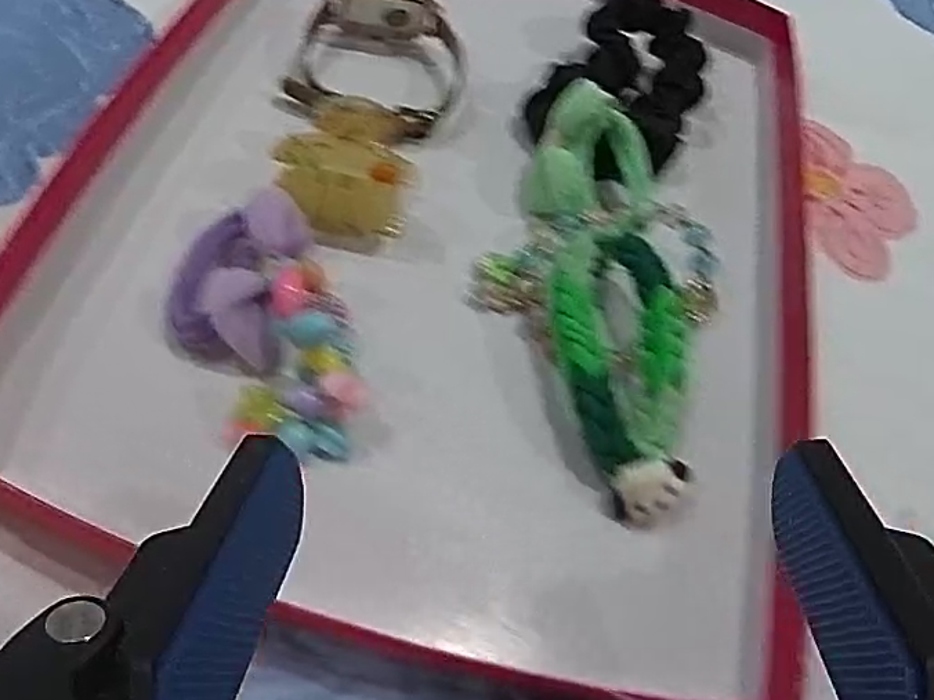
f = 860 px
Estimate the distance that separates the shallow red-rimmed tray at (464, 543) and the black scrunchie at (656, 100). [cm] Answer: About 17.3 cm
